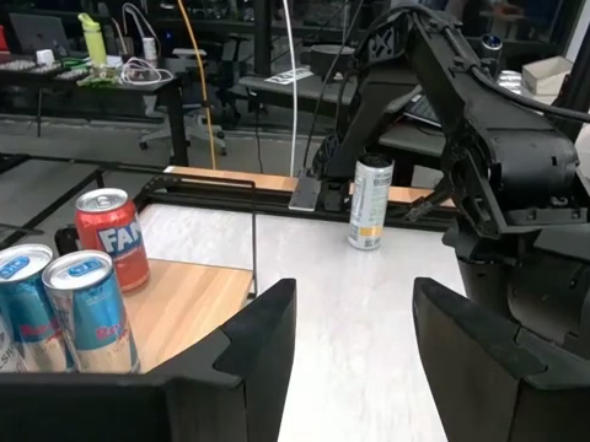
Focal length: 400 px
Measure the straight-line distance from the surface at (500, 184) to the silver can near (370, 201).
39.1 cm.
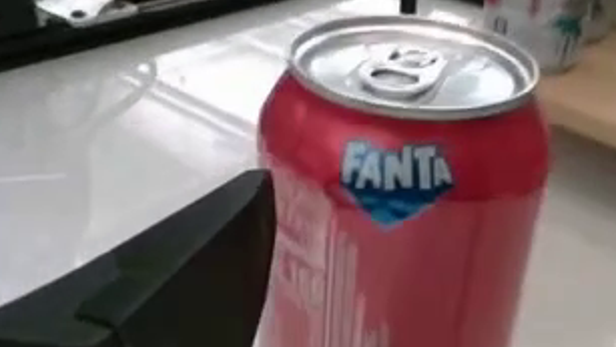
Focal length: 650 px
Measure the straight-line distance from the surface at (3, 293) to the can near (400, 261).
19.2 cm.
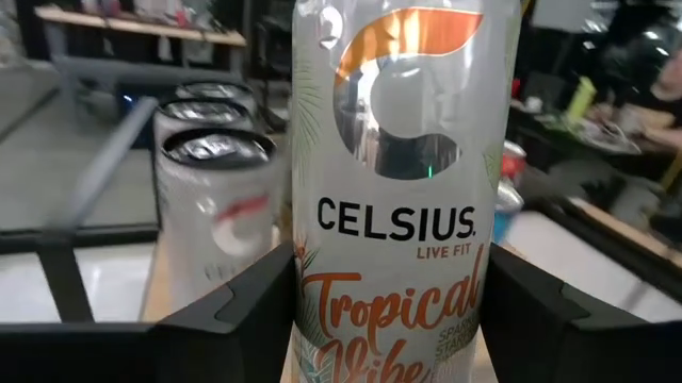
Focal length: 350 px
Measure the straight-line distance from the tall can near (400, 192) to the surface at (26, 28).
490.5 cm.
